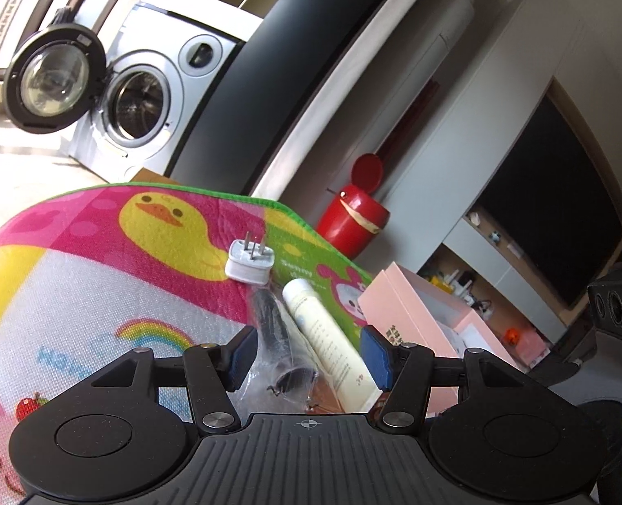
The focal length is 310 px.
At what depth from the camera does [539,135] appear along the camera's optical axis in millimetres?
1483

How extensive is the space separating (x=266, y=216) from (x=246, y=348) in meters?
0.30

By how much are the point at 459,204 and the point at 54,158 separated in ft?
7.18

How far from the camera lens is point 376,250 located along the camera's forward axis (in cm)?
175.6

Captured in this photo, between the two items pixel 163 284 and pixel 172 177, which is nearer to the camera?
pixel 163 284

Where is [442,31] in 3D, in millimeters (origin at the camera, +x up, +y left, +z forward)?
(1083, -645, 1101)

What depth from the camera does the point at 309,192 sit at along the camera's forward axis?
1.43 metres

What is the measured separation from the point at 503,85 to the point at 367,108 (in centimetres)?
93.3

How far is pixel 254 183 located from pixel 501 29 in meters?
1.78

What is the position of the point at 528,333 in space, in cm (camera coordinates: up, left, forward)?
(-73.8, -201.0, 222.9)

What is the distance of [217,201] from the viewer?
354 mm

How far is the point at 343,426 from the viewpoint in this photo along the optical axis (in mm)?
57

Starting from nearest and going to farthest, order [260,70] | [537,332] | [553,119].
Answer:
[260,70], [553,119], [537,332]

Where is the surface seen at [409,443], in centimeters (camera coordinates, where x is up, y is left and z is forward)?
(-3.9, -2.0, 5.1)

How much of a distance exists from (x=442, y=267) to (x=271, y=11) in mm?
1924

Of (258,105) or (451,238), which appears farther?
(451,238)

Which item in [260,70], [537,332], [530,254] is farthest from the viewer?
[537,332]

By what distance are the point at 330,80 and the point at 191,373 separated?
1166 millimetres

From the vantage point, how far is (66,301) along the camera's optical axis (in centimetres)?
12.6

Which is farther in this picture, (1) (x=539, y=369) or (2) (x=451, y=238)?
(1) (x=539, y=369)

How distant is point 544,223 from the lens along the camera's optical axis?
1727 mm

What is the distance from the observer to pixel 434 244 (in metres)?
1.72

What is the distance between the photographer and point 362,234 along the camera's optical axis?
4.129 ft
